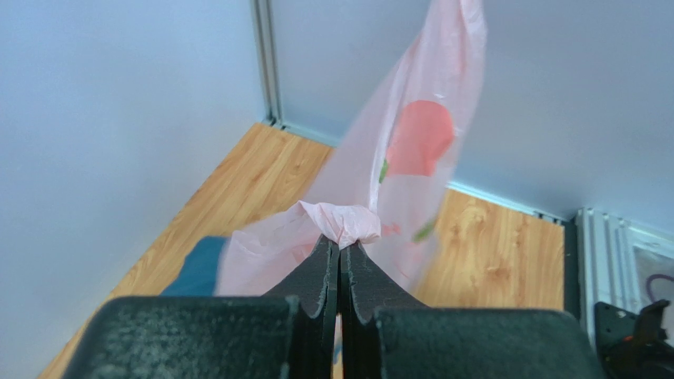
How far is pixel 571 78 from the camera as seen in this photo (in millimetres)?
534

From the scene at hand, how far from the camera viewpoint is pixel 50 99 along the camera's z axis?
0.371 metres

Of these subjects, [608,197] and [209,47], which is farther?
[608,197]

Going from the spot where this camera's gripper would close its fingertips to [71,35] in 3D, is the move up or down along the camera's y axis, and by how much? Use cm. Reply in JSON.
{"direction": "up", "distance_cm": 19.2}

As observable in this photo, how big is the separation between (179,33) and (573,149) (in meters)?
0.696

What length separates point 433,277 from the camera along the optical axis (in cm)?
60.0

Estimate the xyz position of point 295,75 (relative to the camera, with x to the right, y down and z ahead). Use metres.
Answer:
(-0.102, -0.258, 0.748)

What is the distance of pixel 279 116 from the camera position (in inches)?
33.30

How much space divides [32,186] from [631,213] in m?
0.982

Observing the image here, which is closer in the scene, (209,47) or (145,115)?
(145,115)

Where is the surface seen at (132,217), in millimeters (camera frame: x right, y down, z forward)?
(-334, 40, 542)

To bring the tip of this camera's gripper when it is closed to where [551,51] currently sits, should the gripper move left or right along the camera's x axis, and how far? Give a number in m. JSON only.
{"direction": "right", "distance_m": 0.321}

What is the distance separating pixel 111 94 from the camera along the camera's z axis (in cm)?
43.7

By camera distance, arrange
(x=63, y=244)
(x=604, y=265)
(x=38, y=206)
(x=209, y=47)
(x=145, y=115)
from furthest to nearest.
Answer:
1. (x=604, y=265)
2. (x=209, y=47)
3. (x=145, y=115)
4. (x=63, y=244)
5. (x=38, y=206)

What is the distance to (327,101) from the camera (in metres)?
0.767

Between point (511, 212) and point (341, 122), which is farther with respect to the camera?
point (341, 122)

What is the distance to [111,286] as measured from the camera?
1.789ft

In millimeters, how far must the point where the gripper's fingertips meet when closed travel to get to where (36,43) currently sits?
401

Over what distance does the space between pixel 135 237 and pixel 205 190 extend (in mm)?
158

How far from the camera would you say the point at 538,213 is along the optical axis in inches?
29.02

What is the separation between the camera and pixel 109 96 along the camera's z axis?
1.426 ft

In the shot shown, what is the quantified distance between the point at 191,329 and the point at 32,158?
1.566 ft

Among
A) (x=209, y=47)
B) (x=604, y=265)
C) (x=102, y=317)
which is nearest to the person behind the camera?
(x=102, y=317)

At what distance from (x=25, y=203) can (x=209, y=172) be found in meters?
0.333

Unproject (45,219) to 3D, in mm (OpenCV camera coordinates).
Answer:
(-361, 33, 411)

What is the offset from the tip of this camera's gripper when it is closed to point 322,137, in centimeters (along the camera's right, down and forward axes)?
(-4.5, -14.9, 65.9)

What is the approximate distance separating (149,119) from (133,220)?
0.545 ft
